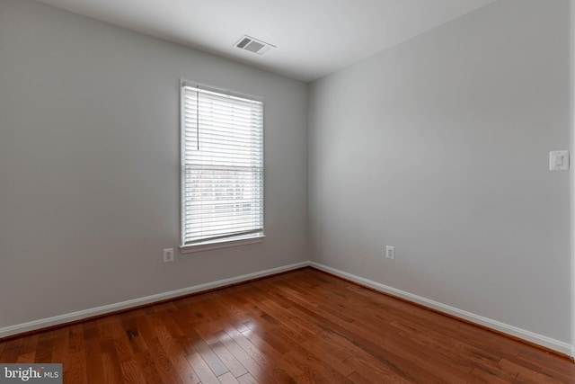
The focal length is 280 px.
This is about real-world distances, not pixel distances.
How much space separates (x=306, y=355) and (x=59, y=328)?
1.94m

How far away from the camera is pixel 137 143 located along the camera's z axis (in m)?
2.54

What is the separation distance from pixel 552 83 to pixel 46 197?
3.77 metres

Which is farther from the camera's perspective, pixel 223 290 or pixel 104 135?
pixel 223 290

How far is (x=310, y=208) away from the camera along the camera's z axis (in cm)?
384

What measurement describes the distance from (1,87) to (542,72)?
3.85m

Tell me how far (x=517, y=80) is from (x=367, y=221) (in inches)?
69.2

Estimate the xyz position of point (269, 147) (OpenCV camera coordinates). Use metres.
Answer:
(-0.22, -0.55, 3.44)

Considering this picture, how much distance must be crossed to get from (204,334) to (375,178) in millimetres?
2204

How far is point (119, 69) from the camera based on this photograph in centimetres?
245

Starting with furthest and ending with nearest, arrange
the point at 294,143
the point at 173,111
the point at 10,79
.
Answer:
the point at 294,143
the point at 173,111
the point at 10,79

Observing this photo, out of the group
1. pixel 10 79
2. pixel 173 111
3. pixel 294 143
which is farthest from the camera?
pixel 294 143

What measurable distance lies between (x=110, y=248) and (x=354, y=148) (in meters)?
2.67

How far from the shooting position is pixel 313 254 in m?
3.83

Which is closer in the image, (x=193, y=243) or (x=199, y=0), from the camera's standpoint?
(x=199, y=0)

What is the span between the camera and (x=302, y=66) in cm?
330

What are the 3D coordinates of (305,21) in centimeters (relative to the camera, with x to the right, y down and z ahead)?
(16, -147, 238)

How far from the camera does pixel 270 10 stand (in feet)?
7.32

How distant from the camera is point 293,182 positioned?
3.69 meters

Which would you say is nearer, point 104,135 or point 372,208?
point 104,135

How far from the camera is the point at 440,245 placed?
8.11 ft

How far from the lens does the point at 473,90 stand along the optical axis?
2256mm

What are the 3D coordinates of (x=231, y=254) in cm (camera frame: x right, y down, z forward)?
(-64, 71, 314)
